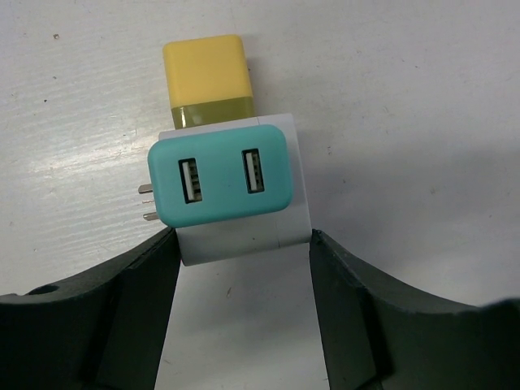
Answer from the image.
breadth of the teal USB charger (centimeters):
3
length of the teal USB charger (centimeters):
5
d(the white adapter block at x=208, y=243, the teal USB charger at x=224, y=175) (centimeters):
4
